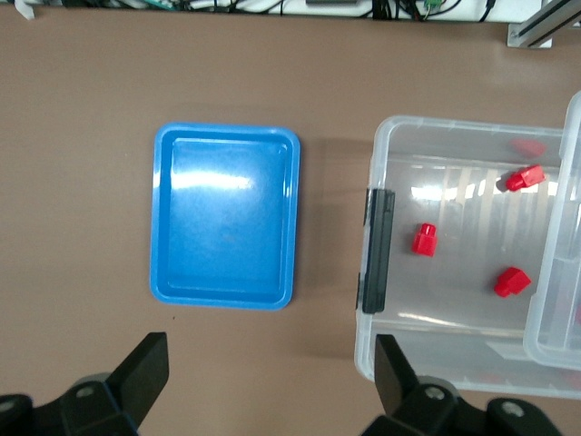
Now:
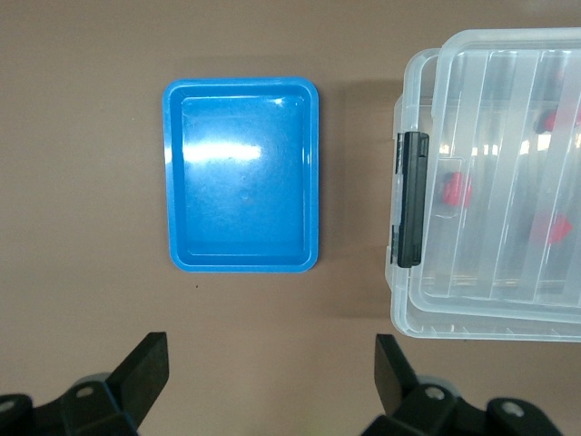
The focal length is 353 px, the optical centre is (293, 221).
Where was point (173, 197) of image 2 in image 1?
[157, 231]
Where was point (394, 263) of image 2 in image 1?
[359, 309]
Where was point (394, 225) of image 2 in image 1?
[360, 273]
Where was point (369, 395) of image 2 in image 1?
out of view
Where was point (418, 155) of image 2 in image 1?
[385, 210]
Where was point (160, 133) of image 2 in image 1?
[150, 170]
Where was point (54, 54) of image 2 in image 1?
[58, 92]
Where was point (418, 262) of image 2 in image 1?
[382, 309]
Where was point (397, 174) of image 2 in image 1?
[365, 226]
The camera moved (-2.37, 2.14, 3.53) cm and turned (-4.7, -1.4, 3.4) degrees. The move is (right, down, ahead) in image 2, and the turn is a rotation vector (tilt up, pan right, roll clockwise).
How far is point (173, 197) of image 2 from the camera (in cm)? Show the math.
Match in image 1: (157, 231)
Lens distortion: small
With the camera's turn undone = (157, 231) rotated by (4.7, 1.4, -3.4) degrees = (167, 210)
Disparity in y = 210 - 197 = 13 px
Pixels from centre = 210 - 221 = -11 px
Depth = (focal length * move down - pixels from centre * move ahead) / disparity = (353 * 2.14 - (-11) * 3.53) / 13 = (755.42 - (-38.83)) / 13 = 794.25 / 13 = 61.1 cm
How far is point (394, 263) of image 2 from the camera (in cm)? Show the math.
Match in image 1: (359, 309)
Lens distortion: small
With the camera's turn undone = (359, 309) rotated by (4.7, 1.4, -3.4) degrees = (371, 275)
Disparity in x = 371 - 394 = -23 px
Pixels from centre = 371 - 293 = 78 px
Depth = (focal length * move right - pixels from centre * move ahead) / disparity = (353 * (-2.37) - 78 * 3.53) / (-23) = (-836.61 - 275.34) / (-23) = -1111.95 / (-23) = 48.3 cm
